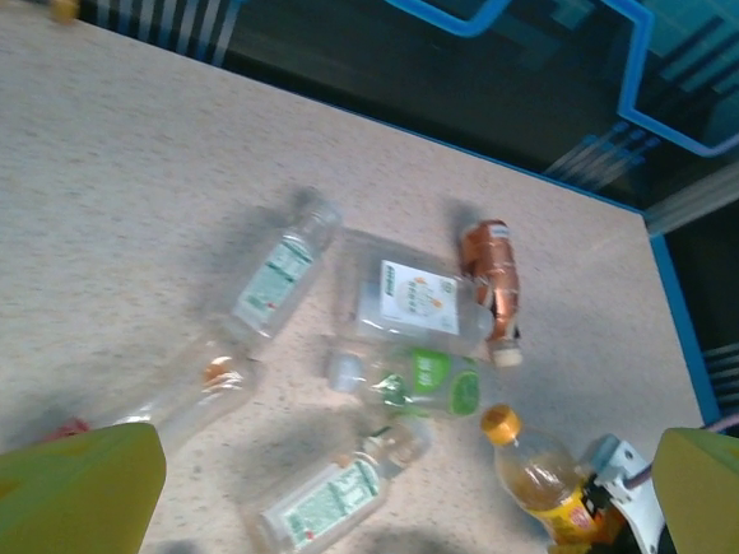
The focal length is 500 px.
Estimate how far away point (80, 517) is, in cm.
7.2
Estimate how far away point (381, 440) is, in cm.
41.5
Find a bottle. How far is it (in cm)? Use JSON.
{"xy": [305, 512], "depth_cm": 34.5}
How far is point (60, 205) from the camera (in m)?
0.396
